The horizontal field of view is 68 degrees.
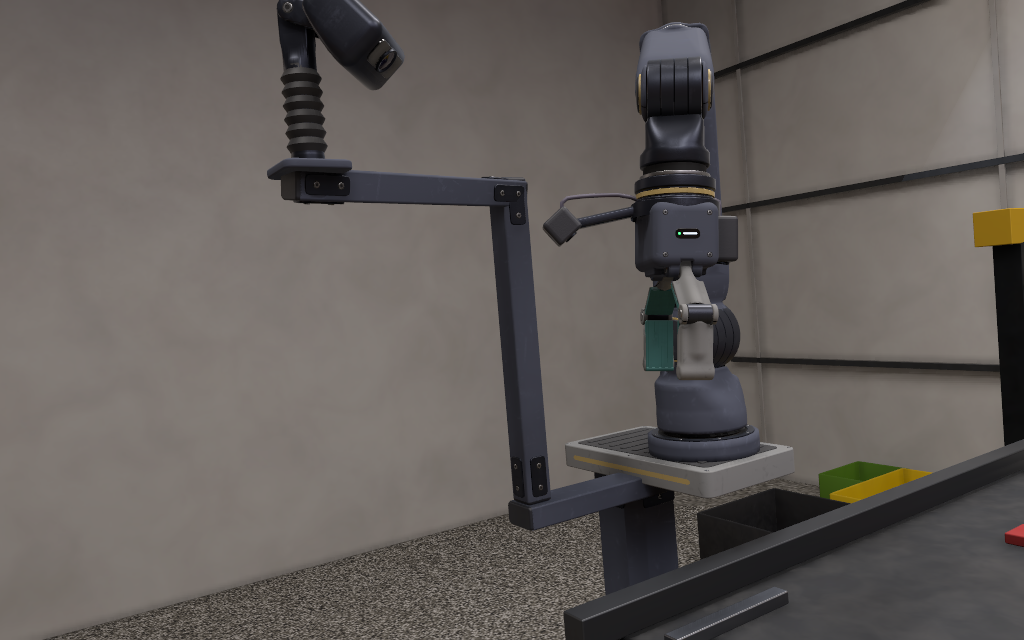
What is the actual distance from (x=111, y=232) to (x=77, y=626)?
5.227 feet

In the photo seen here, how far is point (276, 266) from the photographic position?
348.4cm

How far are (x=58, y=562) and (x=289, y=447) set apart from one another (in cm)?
99.1

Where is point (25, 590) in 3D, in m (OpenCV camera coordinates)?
(-1.888, 1.050, 2.933)

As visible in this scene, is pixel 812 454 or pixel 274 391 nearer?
pixel 274 391

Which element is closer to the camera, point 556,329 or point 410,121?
point 410,121

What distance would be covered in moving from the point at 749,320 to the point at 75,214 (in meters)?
3.513

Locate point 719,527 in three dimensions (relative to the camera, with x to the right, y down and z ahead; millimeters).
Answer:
(794, 794, 2891)

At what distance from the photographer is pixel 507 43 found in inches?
165.54

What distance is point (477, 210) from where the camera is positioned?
4.080 meters

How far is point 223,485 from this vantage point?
334.0cm

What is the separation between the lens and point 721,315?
89.2cm

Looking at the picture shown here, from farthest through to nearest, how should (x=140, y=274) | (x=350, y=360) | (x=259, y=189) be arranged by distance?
1. (x=350, y=360)
2. (x=259, y=189)
3. (x=140, y=274)

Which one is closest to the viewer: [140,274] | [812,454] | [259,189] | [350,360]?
[140,274]

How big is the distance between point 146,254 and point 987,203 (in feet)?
12.014

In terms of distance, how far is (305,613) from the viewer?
3011 mm

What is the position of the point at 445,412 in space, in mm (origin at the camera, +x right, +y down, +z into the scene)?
(-348, 484, 3953)

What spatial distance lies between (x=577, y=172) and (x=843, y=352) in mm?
1781

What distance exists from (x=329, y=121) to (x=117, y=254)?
113.8 centimetres

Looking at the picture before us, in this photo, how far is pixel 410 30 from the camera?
3.879m

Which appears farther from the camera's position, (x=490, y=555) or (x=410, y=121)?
(x=410, y=121)

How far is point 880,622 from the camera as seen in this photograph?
717 mm

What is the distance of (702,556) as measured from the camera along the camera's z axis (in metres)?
2.979
